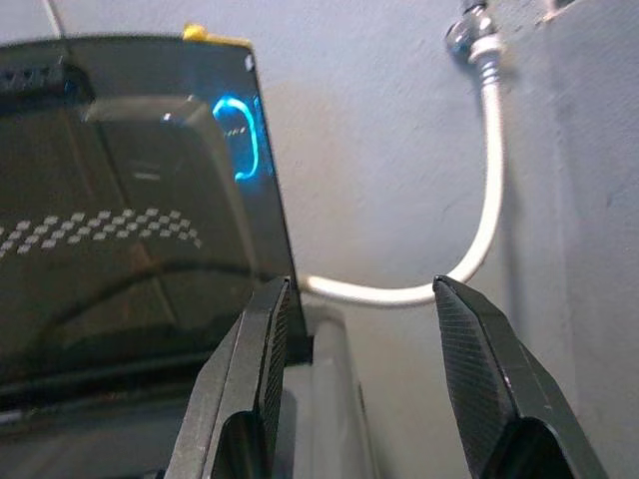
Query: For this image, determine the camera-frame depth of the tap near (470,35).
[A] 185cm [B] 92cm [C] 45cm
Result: C
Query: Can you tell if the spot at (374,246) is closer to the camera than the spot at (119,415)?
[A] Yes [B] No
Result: B
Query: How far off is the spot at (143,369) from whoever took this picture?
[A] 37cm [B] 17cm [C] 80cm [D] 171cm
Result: A
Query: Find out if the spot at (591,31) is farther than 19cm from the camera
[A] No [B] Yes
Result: B
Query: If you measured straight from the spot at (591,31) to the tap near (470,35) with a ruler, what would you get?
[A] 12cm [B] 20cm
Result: A
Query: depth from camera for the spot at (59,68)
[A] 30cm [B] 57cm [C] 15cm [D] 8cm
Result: A
